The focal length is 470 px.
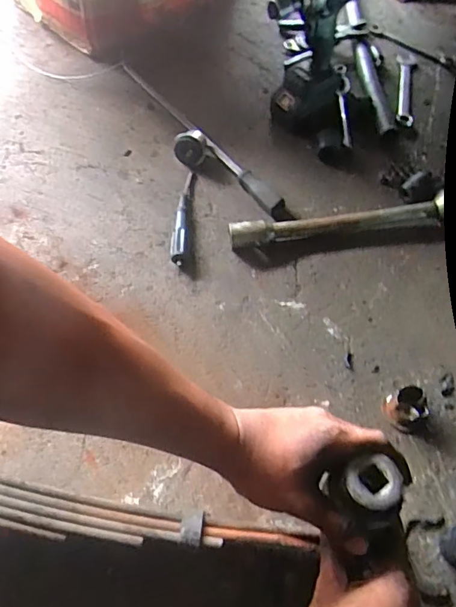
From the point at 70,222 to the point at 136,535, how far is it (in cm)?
50.0

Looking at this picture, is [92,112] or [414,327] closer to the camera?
[414,327]

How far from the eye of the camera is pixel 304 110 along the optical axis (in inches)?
33.86

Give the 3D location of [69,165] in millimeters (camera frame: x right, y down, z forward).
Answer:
(-282, -245, 830)

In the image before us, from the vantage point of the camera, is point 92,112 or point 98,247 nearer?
point 98,247

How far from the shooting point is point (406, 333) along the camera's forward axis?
659 millimetres

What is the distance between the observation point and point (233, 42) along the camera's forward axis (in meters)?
1.056

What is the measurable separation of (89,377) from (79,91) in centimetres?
81.7

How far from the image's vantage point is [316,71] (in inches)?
32.22

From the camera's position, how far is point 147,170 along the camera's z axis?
2.709 feet

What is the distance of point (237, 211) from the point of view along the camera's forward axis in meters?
0.775

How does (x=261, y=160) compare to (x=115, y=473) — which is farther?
(x=261, y=160)

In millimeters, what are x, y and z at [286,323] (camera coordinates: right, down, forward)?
(83, 28, 664)

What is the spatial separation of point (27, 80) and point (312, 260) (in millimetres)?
720

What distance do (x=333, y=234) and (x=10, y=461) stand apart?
54.6 cm

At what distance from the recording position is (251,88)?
95.7cm

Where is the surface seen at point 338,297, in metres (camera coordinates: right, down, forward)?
(0.162, -0.009, 0.684)

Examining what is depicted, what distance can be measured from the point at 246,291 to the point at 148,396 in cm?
38.3

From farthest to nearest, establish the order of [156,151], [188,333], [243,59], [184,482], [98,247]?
[243,59] > [156,151] > [98,247] > [188,333] > [184,482]

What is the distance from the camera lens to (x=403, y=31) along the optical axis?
3.446ft

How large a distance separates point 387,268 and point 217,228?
0.272 m

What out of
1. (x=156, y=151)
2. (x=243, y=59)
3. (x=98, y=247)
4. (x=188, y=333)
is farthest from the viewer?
(x=243, y=59)

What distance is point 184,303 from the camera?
0.683 m
